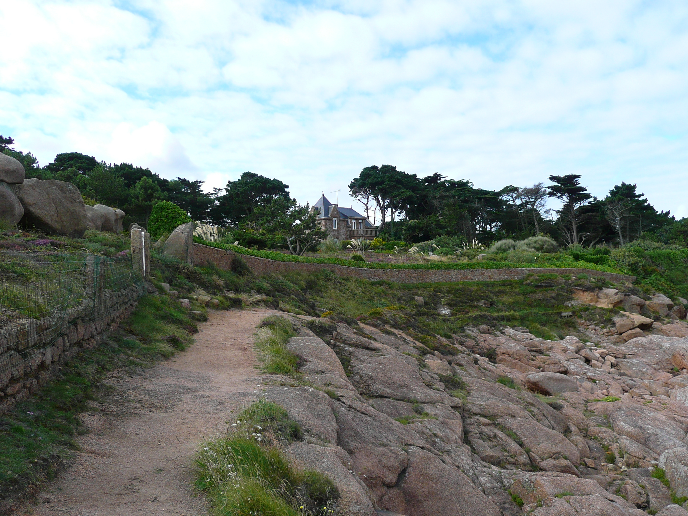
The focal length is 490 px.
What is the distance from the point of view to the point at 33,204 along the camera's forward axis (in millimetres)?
13869

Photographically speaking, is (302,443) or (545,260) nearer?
(302,443)

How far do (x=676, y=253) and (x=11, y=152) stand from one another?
4699cm

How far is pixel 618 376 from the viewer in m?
16.8

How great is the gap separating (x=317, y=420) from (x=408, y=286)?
20595 millimetres

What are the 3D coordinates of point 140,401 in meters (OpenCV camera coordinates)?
(-2.58, 1.82, 6.33)

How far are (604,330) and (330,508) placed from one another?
70.2 feet

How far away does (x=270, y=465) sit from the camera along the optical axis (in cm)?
419

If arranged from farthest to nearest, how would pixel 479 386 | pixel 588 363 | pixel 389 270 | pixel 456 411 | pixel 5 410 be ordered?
pixel 389 270 > pixel 588 363 > pixel 479 386 > pixel 456 411 > pixel 5 410

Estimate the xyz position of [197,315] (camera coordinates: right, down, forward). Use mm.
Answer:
(-3514, 1385, 11996)

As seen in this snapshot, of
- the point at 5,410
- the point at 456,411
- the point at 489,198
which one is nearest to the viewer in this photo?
the point at 5,410

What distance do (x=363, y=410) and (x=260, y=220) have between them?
2676 centimetres

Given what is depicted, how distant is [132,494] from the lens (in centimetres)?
404

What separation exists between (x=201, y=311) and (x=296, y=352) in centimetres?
411

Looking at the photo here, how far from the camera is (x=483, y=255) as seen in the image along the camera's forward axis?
1343 inches

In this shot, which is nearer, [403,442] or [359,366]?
[403,442]

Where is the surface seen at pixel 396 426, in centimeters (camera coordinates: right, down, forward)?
(78, 247, 713)

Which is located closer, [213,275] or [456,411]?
[456,411]

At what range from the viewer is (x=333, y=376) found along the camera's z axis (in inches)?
325

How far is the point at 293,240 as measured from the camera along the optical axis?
1181 inches

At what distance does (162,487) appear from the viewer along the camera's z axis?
418 centimetres

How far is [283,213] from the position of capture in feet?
99.1

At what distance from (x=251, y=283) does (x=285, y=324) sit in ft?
22.1
